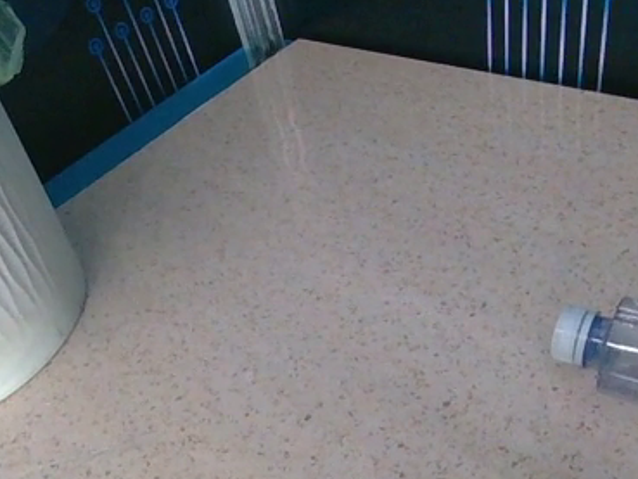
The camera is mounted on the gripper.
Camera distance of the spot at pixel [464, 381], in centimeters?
41.7 cm
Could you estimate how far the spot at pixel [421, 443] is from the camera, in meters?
0.389 m
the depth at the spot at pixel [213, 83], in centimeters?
82.9 cm
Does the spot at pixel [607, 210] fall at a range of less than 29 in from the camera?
Yes
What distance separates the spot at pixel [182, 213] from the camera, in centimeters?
61.9 cm
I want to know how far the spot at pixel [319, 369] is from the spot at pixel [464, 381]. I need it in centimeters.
9.4 cm
